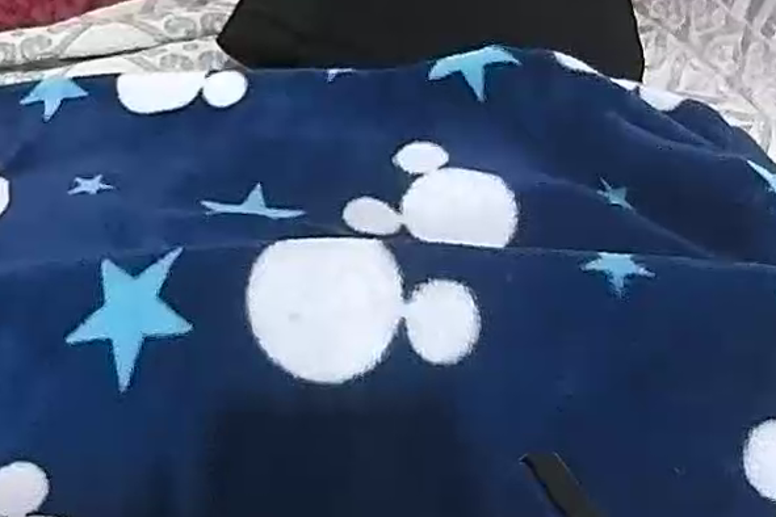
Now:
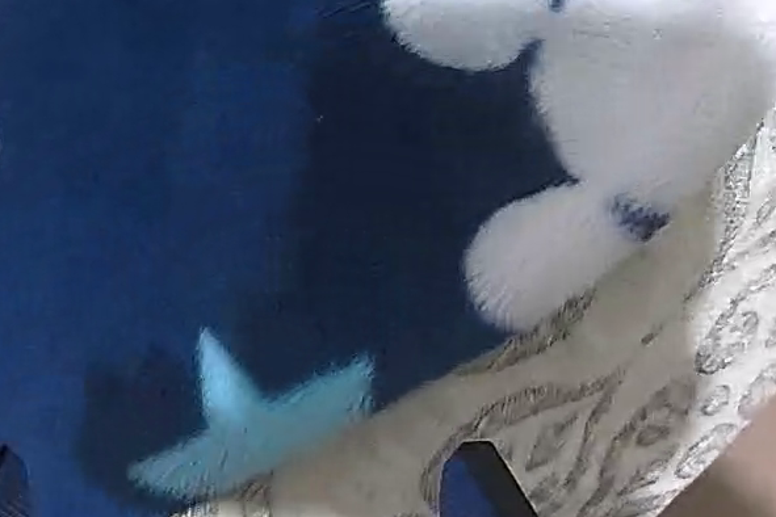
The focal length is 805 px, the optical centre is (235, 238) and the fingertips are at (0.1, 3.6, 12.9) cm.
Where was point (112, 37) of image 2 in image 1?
[595, 346]
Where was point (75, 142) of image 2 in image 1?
[526, 383]
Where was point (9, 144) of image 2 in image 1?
[476, 352]
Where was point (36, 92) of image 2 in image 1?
[517, 335]
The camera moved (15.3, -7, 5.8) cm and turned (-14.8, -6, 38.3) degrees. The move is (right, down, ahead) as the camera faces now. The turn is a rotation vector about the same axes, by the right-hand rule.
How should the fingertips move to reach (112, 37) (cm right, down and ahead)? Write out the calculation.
Same point in image 1: (595, 346)
Lens distortion: too large to triangulate
Estimated depth ~ 17.4 cm
Right of the camera ~ -2.7 cm
Down from the camera ~ -4.5 cm
From the fingertips = (right, down, depth) - fingertips = (-2.7, -4.5, 17.4) - (0.1, 3.6, 12.9) = (-2.8, -8.1, 4.5) cm
If I closed now, would that point be between the fingertips? no
